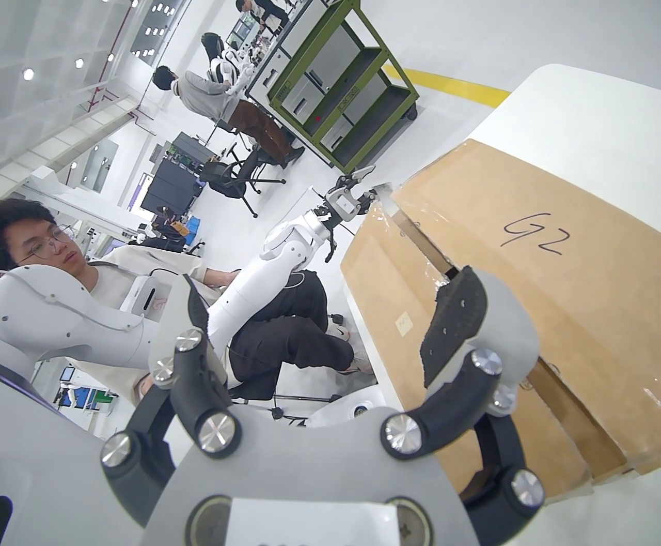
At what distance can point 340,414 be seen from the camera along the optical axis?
800 mm

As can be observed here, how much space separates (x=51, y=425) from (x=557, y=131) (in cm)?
75.7

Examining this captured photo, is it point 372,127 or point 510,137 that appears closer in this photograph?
point 510,137

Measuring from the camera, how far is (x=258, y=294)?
1.689ft

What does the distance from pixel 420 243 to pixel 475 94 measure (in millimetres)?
1446

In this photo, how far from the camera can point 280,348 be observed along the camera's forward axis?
810mm

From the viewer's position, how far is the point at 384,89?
160.1 centimetres

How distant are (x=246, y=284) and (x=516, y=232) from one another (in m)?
0.448

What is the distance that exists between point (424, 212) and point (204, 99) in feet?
9.062

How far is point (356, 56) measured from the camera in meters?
1.488

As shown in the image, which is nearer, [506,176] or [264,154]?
[506,176]

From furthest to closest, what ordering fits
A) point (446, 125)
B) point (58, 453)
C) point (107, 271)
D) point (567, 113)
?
point (446, 125), point (107, 271), point (567, 113), point (58, 453)

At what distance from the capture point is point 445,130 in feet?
4.156

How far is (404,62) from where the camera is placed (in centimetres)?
184.4

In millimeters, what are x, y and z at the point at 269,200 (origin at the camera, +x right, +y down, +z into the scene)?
(-564, -745, 2919)

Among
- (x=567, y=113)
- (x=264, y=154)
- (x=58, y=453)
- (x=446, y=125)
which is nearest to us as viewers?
(x=58, y=453)

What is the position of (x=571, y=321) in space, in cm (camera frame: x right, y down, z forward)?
(17.0, 3.8, 14.9)

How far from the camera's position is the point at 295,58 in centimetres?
145.1

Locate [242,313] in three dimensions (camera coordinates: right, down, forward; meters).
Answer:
(-0.159, 0.105, 0.525)

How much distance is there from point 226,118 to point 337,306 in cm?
221.5

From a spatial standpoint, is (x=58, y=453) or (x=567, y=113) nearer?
(x=58, y=453)

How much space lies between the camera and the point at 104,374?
65.6 cm

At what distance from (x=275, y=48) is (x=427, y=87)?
39.24 inches
